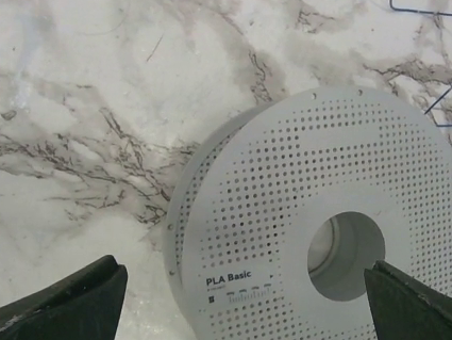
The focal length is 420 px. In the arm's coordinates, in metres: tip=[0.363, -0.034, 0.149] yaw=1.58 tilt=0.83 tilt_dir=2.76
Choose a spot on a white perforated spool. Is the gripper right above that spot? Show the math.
White perforated spool: at (328, 152)
Where the gripper would land: (197, 239)
Offset right in the image: about 0.076 m
Offset up in the image: about 0.043 m
Image right, in the arm's axes = (cos(yaw), sin(yaw)) = (cos(1.58), sin(1.58)) = (-0.009, 1.000)
Image up, in the arm's axes = (-sin(yaw), cos(yaw)) = (-1.000, -0.009)
Move = offset right * image right + offset up * image up = 0.076 * (-0.009, 1.000) + 0.043 * (-1.000, -0.009) = (-0.044, 0.076) m
New position = tip + move = (0.363, -0.034) + (-0.044, 0.076) = (0.319, 0.042) m
Length of the move = sqrt((-0.044)^2 + 0.076^2) = 0.088 m
Lined up (within 0.02 m)? 0.088 >= 0.02, so no
